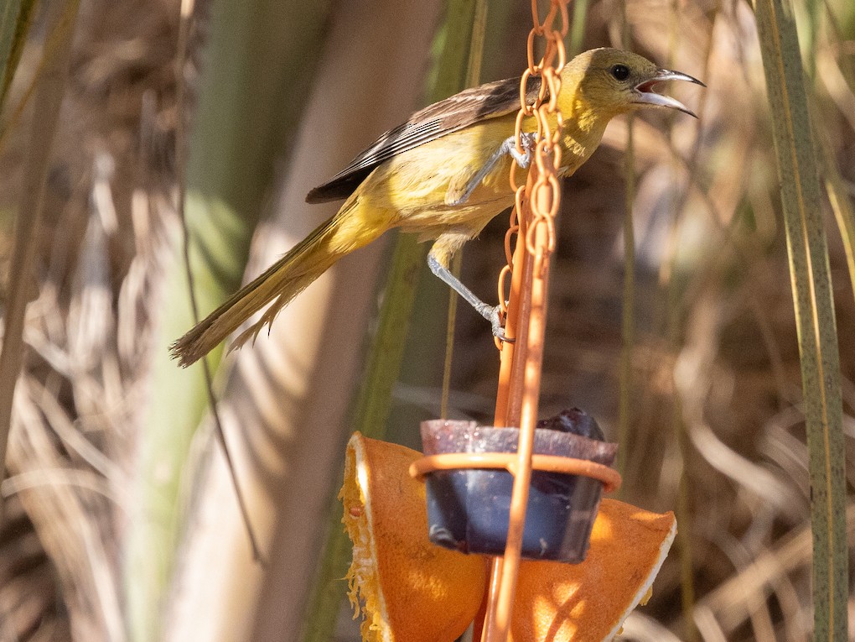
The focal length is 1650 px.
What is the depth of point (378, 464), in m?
0.46
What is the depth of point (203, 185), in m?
0.64
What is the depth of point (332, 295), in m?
0.59
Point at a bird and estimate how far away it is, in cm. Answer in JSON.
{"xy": [439, 180], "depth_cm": 58.6}
